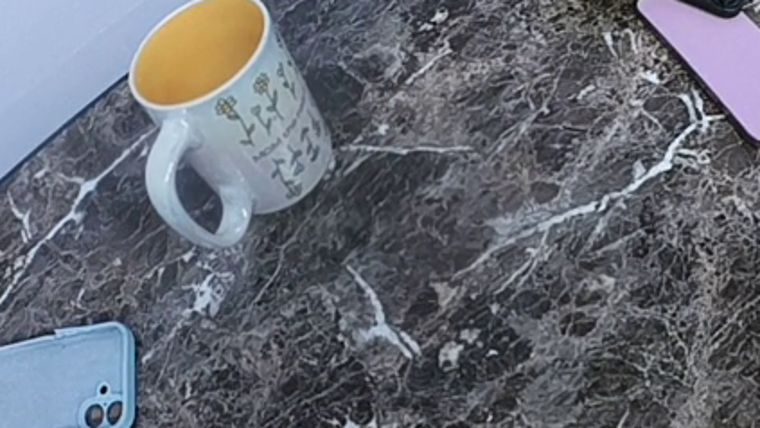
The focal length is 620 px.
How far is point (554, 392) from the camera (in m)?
0.298
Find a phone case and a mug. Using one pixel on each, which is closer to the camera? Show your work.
Phone case: at (61, 387), depth: about 35.5 cm
Mug: at (225, 94), depth: about 29.8 cm
Depths: 29.8 < 35.5
Answer: mug
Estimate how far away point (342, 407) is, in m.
0.318
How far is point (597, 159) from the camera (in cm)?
36.4
